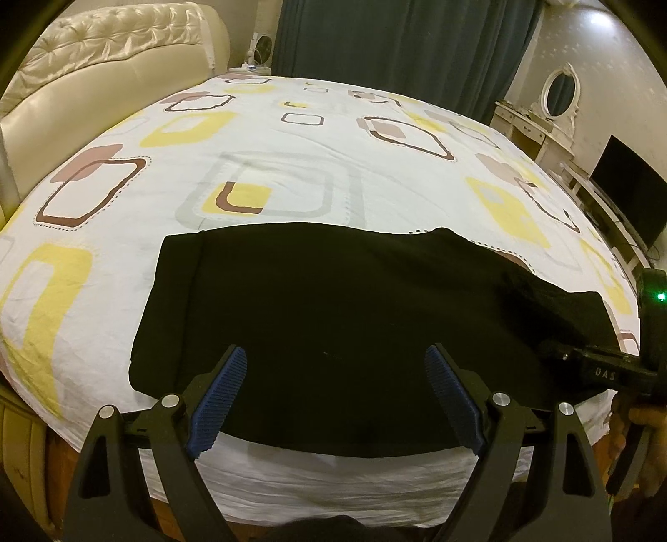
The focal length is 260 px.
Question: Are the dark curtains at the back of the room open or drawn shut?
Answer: The curtains are drawn shut.

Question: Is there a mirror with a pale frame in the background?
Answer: Yes, there is.

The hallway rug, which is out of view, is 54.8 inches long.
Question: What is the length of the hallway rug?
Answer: The hallway rug is 54.8 inches long.

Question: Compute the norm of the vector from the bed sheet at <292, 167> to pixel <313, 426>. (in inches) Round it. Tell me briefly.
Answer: Estimated: 14 in.

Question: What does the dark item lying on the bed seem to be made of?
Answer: It seems to be made of fabric.

